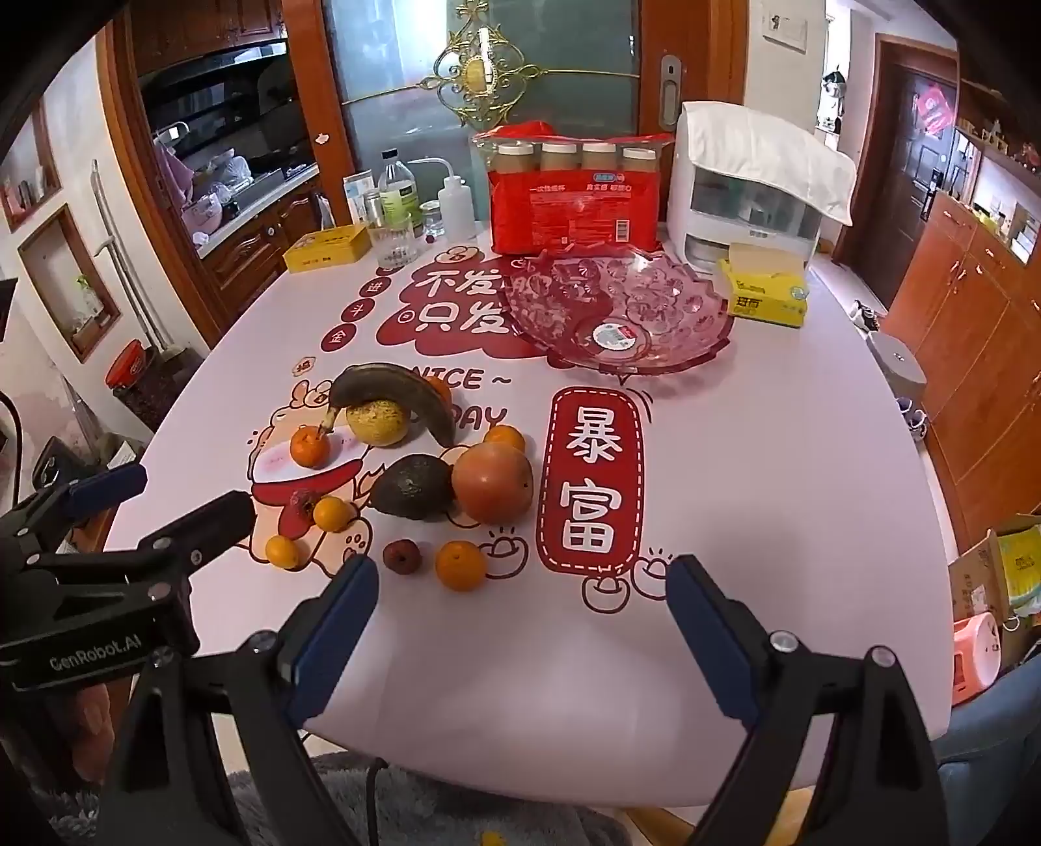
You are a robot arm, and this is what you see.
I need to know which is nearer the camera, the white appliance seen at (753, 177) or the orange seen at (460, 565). the orange
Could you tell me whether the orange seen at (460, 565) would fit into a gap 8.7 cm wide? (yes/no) yes
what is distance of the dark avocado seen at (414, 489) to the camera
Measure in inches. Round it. about 12 in
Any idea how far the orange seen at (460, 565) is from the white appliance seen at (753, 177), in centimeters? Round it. about 59 cm
